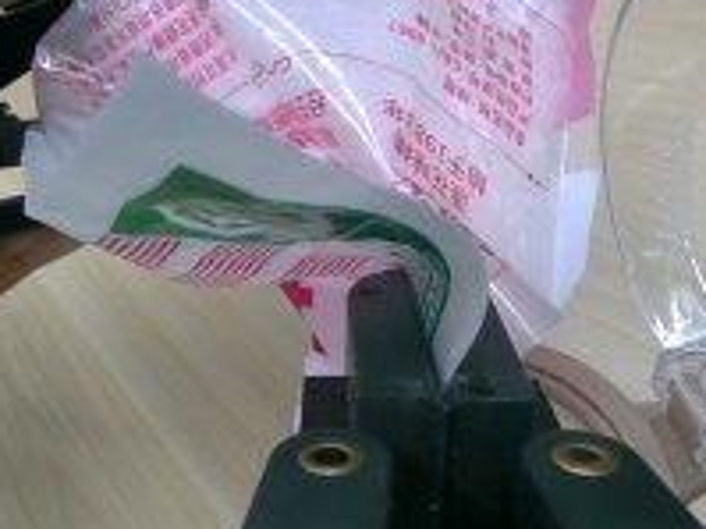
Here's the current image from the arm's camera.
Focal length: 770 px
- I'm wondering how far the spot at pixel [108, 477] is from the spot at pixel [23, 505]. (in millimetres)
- 36 mm.
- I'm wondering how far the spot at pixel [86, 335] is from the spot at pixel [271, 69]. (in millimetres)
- 230 mm.
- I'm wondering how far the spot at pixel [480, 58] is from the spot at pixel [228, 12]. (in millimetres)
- 49 mm.
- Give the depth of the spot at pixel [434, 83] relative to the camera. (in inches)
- 5.8 in.
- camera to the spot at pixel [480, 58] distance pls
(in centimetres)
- 15.2 cm.
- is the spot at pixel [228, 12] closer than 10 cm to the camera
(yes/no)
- No.
